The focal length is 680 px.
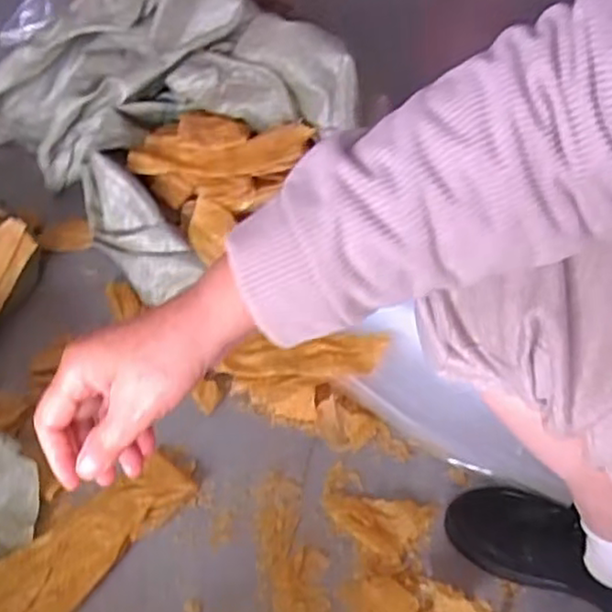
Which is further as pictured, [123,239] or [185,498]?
[123,239]

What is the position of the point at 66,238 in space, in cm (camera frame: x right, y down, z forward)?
(-39.0, -10.5, 110.6)

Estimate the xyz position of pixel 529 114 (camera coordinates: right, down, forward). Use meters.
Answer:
(0.101, -0.085, 0.330)

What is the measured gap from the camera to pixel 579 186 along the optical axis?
33.8 cm

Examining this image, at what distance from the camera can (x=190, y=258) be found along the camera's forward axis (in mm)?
929

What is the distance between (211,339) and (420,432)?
1.643ft

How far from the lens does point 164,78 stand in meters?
1.010

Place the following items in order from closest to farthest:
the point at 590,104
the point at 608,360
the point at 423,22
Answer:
1. the point at 590,104
2. the point at 608,360
3. the point at 423,22

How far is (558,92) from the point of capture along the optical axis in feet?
1.072

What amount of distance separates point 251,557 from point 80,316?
1.645 feet

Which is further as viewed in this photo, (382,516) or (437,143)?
(382,516)

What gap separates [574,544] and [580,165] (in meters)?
0.448

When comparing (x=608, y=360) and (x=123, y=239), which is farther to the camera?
(x=123, y=239)

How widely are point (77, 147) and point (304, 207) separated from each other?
2.720ft

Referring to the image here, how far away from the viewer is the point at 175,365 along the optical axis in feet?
1.176

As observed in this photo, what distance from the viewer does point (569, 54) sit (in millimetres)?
324

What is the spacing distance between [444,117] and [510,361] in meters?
0.148

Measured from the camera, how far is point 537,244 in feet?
1.181

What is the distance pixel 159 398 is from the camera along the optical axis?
362 millimetres

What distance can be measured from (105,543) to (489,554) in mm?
409

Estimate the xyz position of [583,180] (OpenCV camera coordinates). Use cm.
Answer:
(12.8, -5.6, 33.3)

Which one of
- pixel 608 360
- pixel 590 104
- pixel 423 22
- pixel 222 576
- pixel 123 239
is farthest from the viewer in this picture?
pixel 423 22

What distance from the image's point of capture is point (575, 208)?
13.75 inches
